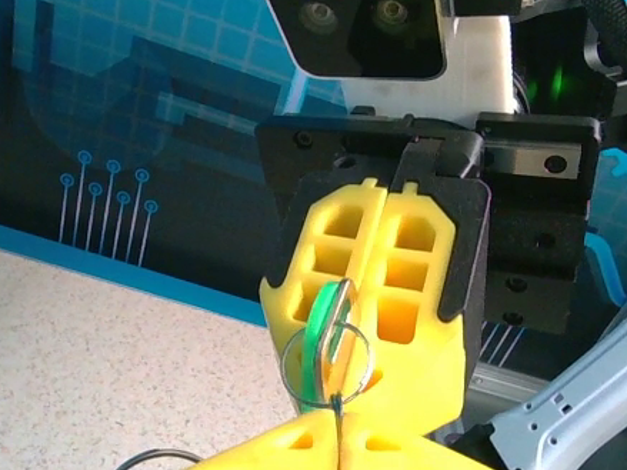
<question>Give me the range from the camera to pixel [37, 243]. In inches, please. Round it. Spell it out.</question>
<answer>Thirty inches.</answer>
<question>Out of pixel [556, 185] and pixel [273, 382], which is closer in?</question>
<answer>Pixel [556, 185].</answer>
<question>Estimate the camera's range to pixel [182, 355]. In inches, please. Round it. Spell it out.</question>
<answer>Twenty-five inches.</answer>
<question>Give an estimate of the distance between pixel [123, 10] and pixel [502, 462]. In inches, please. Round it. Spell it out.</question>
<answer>Twenty-three inches.</answer>
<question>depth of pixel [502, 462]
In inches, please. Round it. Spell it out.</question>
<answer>Seventeen inches.</answer>
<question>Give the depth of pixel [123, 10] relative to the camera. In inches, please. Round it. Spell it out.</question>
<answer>Twenty-four inches.</answer>
